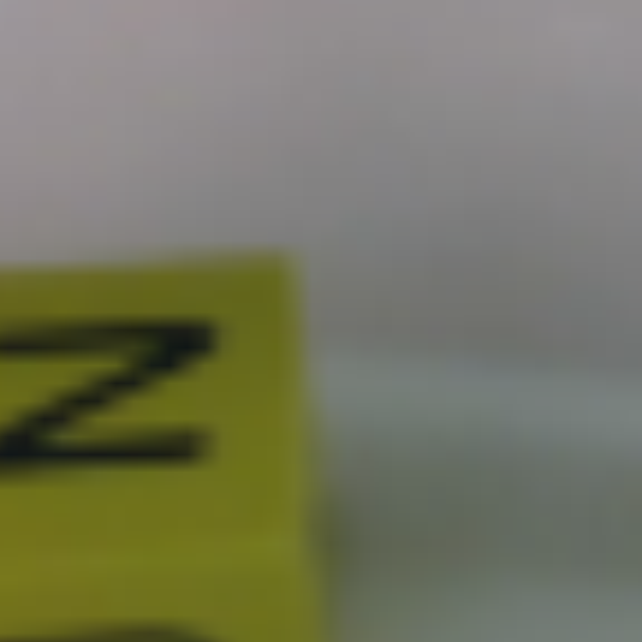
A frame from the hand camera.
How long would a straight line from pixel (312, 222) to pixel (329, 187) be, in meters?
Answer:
Approx. 0.005 meters
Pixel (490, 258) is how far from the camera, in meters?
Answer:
Approx. 0.196 meters
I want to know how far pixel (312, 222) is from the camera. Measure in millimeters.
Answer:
Approx. 199 millimeters
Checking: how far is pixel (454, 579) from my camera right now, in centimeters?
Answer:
Approx. 17.1 centimeters
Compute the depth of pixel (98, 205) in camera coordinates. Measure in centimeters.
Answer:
Approx. 20.1 centimeters
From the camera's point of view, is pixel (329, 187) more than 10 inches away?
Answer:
No
